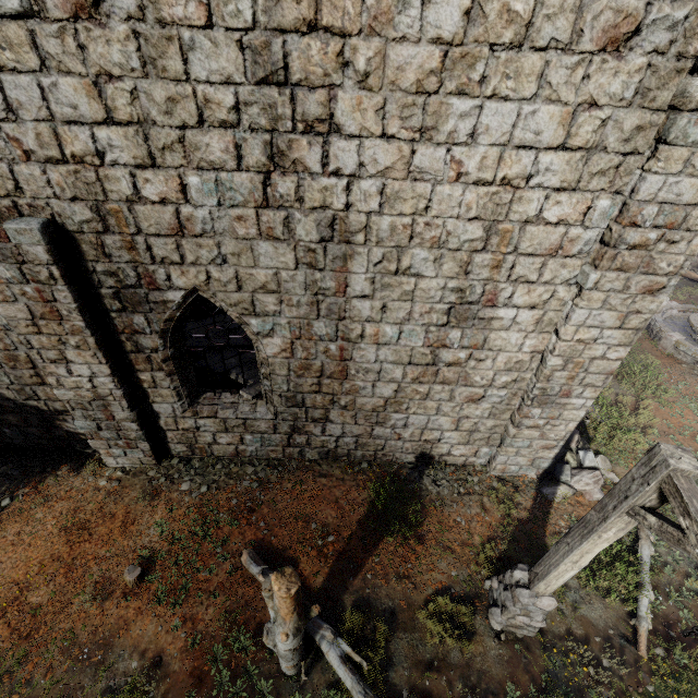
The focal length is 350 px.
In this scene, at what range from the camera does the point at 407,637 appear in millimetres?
6113

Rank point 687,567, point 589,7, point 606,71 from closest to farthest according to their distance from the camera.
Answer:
point 589,7 → point 606,71 → point 687,567

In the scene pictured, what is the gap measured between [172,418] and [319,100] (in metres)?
6.98

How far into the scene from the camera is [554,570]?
504 cm

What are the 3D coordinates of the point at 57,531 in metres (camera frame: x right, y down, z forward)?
(-6.17, 3.86, 7.38)

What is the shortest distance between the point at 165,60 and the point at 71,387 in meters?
6.01

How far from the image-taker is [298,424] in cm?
809

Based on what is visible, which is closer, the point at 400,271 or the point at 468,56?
the point at 468,56

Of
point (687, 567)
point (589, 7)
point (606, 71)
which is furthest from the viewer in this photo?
point (687, 567)

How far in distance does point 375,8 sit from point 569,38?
2135mm

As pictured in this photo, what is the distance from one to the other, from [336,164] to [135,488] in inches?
326

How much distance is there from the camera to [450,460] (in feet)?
28.7

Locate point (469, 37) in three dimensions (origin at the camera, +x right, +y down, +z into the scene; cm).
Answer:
(132, -340, 381)

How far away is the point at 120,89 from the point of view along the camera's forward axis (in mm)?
4145

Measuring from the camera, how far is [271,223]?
5172 millimetres

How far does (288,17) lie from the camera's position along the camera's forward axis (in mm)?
3742

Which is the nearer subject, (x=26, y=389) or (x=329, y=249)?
(x=329, y=249)

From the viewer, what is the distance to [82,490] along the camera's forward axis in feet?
26.5

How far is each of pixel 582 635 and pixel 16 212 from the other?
11444mm

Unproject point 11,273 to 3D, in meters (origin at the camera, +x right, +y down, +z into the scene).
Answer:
(-5.13, -1.15, 5.30)

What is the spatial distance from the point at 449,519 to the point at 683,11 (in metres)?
8.41

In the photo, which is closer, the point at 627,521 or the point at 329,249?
the point at 627,521

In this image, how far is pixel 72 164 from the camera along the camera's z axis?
4.66 meters
